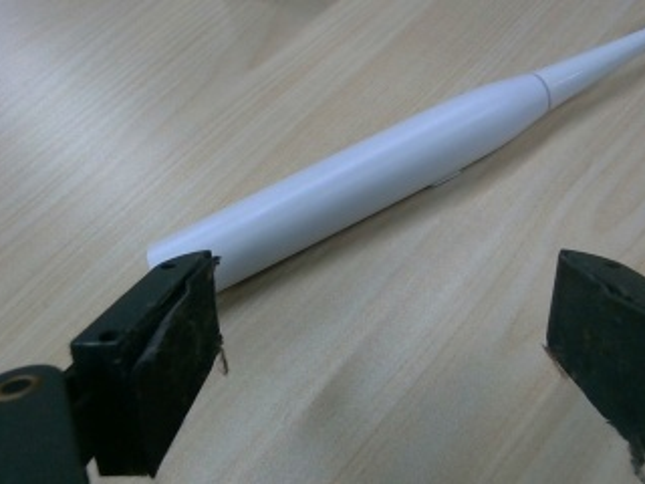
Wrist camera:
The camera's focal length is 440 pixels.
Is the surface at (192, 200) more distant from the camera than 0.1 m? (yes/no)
yes
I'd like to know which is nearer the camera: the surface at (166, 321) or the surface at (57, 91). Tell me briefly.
The surface at (166, 321), by the look of it.
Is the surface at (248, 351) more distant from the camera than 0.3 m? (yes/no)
no
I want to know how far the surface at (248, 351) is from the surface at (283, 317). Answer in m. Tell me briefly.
About 0.016 m apart.
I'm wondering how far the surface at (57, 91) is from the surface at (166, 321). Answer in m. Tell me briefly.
0.246 m
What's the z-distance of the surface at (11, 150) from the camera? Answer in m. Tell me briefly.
Its depth is about 0.243 m.
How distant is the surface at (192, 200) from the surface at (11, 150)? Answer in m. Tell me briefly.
Around 0.127 m.
